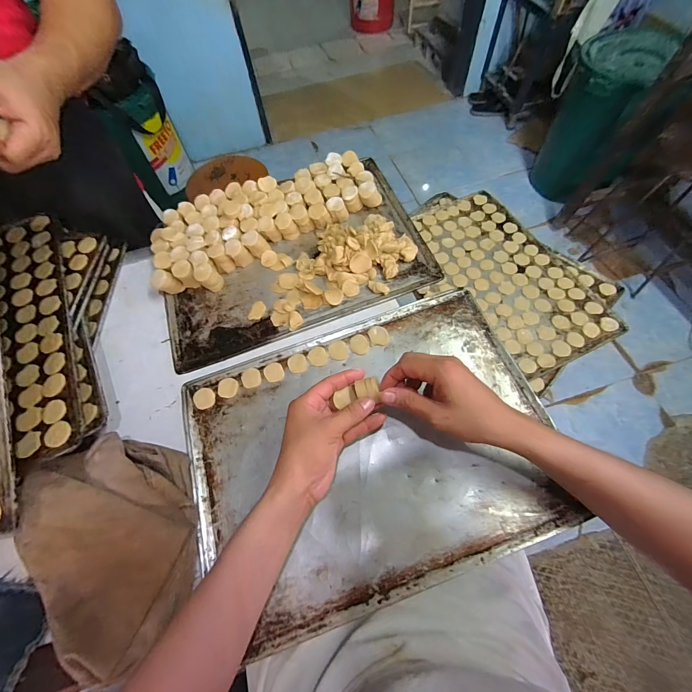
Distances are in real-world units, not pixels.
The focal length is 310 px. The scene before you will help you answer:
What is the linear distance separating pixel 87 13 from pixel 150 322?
43.7cm

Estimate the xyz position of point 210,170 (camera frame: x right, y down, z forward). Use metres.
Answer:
(-0.468, -0.606, 1.080)

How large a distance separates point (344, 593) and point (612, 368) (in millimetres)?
1392

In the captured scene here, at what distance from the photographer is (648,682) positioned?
2.829 feet

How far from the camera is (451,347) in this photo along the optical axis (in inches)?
17.98

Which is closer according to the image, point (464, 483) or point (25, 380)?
point (464, 483)

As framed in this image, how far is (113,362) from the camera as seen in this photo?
0.49 meters

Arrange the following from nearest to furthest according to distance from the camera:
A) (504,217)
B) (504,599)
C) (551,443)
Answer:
(551,443) → (504,599) → (504,217)

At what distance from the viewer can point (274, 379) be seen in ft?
1.51

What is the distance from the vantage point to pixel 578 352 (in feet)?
1.91

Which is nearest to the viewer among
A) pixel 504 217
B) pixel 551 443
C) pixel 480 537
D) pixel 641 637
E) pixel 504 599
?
pixel 551 443

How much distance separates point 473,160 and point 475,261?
1500 mm

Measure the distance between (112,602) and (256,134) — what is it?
225.3cm

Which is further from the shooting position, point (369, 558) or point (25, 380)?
point (25, 380)

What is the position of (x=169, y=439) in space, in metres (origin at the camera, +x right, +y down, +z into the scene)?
(-0.246, 0.130, 0.436)

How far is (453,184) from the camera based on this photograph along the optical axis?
5.594 feet

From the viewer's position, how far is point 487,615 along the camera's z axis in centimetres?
42.6

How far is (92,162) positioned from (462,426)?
776 mm

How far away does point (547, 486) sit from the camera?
0.37 metres

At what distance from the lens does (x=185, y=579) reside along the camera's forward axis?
35.6 centimetres

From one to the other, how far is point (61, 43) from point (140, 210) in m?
0.31

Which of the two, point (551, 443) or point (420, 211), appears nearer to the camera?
point (551, 443)

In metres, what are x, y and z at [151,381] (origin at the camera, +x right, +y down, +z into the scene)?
(-0.297, 0.054, 0.480)
